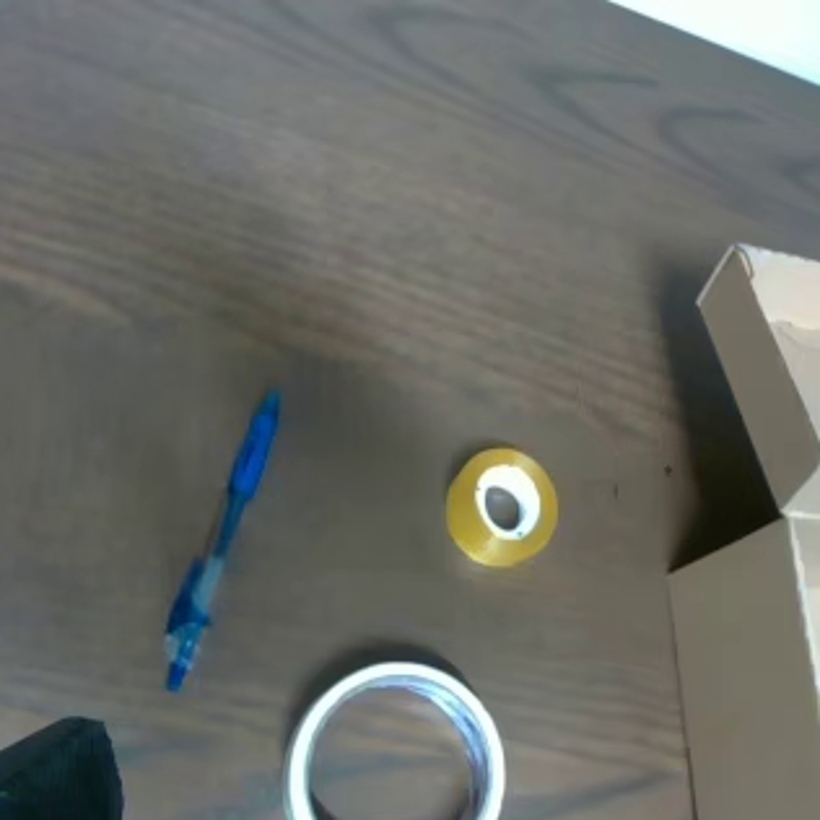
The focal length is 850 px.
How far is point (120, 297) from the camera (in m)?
0.399
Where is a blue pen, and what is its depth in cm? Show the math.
Location: (190, 613)
Endpoints: (166, 686), (270, 390)
Size in pixels = sqrt((270 - 166)^2 + (686 - 390)^2) = 314 px
Real size ≈ 14.1 cm
Distance from the camera = focal length * real size / size in pixels = 850 * 14.1 / 314 = 38.2 cm
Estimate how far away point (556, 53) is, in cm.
57.2
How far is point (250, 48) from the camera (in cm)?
48.0
